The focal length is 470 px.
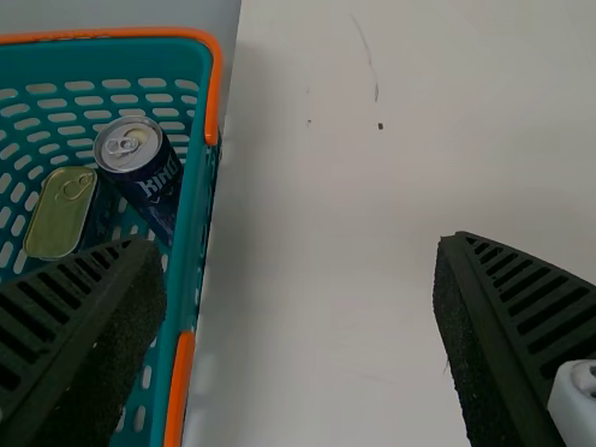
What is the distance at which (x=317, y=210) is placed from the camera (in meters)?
0.35

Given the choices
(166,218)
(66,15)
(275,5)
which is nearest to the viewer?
(166,218)

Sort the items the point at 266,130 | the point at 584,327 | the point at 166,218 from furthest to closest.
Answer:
the point at 166,218 > the point at 266,130 > the point at 584,327

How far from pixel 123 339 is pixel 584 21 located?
18.74 inches

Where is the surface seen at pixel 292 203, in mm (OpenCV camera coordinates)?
(-4, -15, 354)

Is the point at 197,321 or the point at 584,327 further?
the point at 197,321

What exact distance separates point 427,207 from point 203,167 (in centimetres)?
16.2

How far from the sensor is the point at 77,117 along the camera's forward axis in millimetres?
465

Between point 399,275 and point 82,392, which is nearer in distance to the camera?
point 82,392

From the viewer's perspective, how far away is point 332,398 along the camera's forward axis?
29.4 cm

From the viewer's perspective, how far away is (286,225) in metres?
0.35

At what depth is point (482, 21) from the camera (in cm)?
41.4

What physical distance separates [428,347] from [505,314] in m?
0.23

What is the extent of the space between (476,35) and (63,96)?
15.15 inches

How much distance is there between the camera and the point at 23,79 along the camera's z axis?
0.42m

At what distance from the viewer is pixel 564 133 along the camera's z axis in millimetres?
357

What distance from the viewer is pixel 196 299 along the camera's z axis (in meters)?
0.33

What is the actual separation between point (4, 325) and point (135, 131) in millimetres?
317

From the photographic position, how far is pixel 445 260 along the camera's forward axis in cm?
10.8

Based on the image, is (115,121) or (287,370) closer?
(287,370)

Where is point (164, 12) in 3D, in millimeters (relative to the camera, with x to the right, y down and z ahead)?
(-158, -249, 552)

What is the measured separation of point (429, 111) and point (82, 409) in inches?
13.87

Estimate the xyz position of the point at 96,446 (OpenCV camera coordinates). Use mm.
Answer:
(-36, 40, 88)
